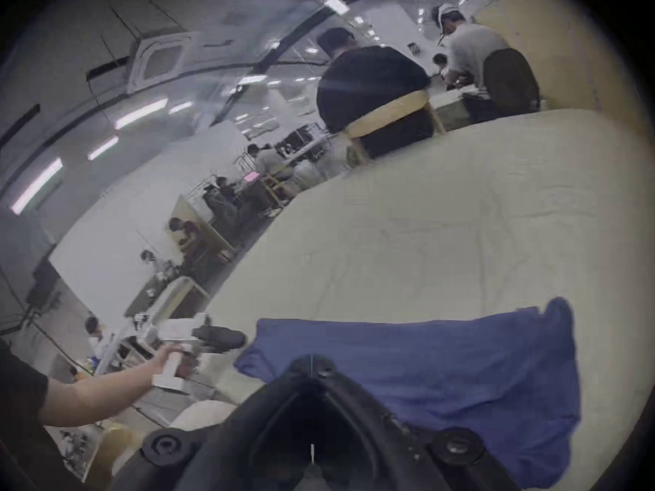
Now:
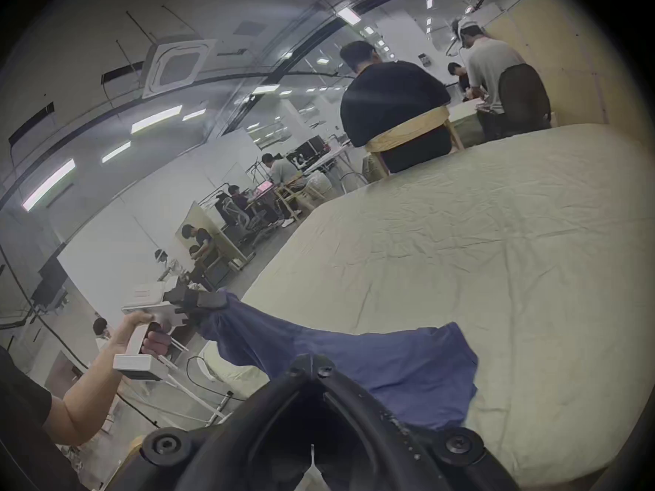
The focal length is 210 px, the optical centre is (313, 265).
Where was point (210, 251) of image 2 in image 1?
[199, 244]
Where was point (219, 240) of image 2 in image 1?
[207, 233]
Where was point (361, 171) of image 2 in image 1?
[345, 159]
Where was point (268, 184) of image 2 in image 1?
[255, 174]
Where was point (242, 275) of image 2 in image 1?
[228, 266]
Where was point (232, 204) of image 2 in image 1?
[219, 196]
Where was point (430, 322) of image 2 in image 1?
[388, 313]
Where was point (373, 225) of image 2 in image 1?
[345, 211]
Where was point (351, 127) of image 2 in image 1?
[327, 112]
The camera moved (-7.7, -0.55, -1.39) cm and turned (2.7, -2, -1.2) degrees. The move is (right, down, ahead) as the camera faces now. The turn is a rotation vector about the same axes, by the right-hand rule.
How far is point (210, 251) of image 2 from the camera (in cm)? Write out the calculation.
Match in image 1: (199, 244)
Lens distortion: too large to triangulate
Depth by eye ≈ 319.9 cm
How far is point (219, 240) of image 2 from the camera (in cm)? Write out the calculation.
Match in image 1: (207, 233)
Lens distortion: too large to triangulate
Depth by eye ≈ 326.5 cm
